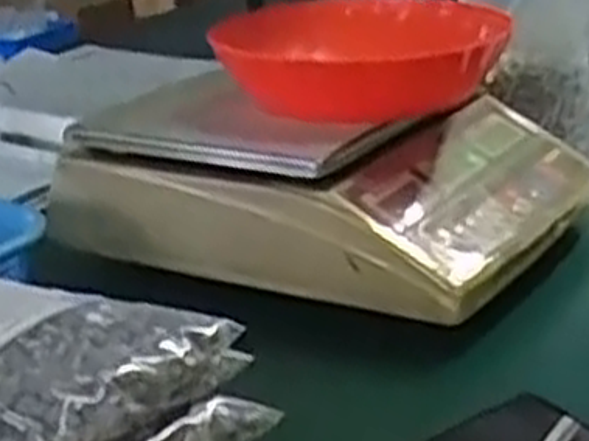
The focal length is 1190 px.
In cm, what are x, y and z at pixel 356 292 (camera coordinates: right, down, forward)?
(3.8, 4.4, 72.8)

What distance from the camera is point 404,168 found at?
2.536 feet

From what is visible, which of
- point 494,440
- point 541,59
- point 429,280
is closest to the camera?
point 494,440

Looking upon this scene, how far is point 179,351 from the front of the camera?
52.1cm

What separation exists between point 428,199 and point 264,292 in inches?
4.79

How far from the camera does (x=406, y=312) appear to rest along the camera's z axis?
0.71 meters

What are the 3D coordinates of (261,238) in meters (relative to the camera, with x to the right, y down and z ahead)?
(-0.021, 0.011, 0.757)

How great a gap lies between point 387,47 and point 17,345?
0.47 m

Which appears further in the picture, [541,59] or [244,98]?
[541,59]

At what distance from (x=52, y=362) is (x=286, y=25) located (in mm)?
490

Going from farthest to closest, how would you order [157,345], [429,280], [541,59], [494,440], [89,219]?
[541,59]
[89,219]
[429,280]
[494,440]
[157,345]

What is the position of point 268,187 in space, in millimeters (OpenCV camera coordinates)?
(-16, -21, 740)

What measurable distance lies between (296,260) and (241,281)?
0.05 meters

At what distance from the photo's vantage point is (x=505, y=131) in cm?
88.1

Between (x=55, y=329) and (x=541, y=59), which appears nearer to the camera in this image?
(x=55, y=329)

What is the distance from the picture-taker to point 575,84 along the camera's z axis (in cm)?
93.9

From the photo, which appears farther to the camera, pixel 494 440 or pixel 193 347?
pixel 494 440

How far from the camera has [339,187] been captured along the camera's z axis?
73.0 centimetres

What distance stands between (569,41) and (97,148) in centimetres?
43.2

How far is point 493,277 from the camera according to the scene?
2.377 feet

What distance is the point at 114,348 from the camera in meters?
0.52

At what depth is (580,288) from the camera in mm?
935

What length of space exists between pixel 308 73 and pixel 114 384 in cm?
34.6
